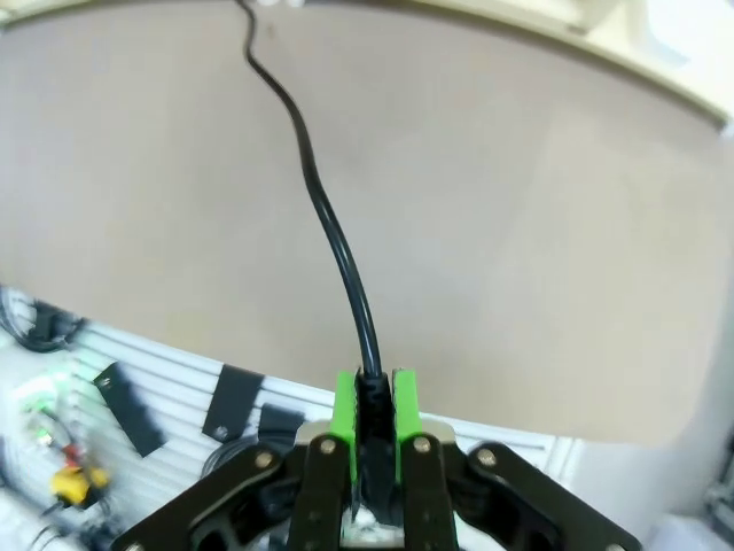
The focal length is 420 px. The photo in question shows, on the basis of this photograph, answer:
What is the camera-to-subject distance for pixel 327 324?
396 millimetres

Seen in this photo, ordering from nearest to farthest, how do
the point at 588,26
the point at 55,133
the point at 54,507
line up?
the point at 588,26, the point at 55,133, the point at 54,507

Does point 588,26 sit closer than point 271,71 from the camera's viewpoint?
Yes

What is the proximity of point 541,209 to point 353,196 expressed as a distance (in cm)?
18.5

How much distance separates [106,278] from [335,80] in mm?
332

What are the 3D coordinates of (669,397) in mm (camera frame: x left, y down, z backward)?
(-352, 131, -381)

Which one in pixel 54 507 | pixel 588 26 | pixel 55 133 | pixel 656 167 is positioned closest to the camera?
pixel 588 26

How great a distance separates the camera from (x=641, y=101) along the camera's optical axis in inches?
14.31

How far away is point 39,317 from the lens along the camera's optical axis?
21.07 inches

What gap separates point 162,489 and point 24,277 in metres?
0.40

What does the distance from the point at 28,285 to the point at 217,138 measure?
0.33m

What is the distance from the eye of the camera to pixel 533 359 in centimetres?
38.7

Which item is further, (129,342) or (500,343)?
(129,342)

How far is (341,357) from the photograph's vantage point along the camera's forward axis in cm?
39.7

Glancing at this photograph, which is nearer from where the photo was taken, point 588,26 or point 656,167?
point 588,26

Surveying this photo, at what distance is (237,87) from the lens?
0.39m

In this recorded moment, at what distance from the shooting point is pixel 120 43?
1.283ft

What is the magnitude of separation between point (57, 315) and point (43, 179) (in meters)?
0.24

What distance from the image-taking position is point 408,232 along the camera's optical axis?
0.39 m

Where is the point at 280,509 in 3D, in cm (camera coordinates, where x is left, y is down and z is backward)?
(2.4, 6.0, -9.9)

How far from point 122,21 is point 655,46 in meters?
0.62

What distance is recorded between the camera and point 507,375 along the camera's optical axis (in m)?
0.39

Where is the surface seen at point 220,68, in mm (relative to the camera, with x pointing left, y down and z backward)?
(160, -235, -387)
